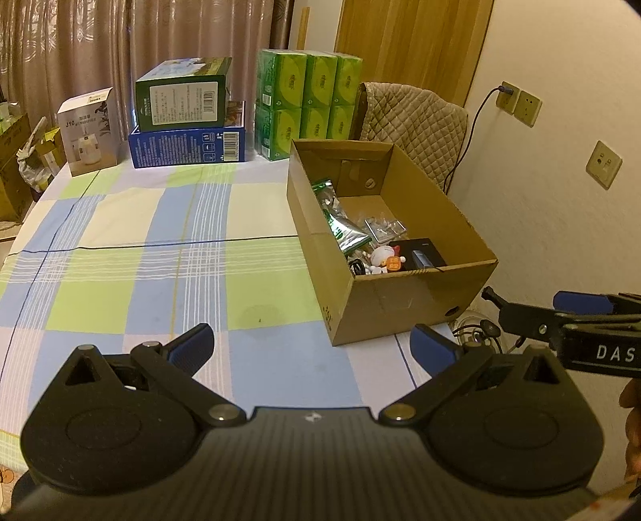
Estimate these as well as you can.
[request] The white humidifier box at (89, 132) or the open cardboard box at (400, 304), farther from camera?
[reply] the white humidifier box
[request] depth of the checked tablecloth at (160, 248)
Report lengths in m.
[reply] approx. 0.451 m
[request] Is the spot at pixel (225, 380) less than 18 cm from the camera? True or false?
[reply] false
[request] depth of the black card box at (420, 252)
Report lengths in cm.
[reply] approx. 45.2 cm
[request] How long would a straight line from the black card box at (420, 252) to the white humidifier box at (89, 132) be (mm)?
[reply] approx. 751 mm
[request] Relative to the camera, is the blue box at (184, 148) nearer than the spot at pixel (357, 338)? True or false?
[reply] false
